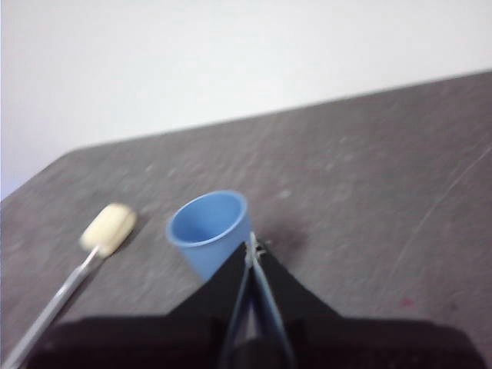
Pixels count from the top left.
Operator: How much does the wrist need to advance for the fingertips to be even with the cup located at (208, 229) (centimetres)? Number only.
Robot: 23.3
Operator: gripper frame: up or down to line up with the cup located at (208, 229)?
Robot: down
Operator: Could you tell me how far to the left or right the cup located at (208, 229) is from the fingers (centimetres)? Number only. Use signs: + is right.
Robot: -4.9
